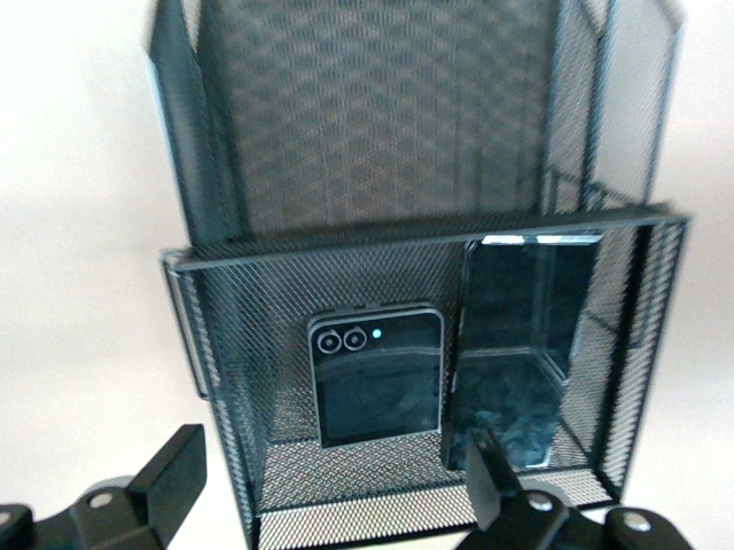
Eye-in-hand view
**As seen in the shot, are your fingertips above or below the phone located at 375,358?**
below

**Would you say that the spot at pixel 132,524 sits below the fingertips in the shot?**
yes

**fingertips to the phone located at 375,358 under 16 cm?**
yes

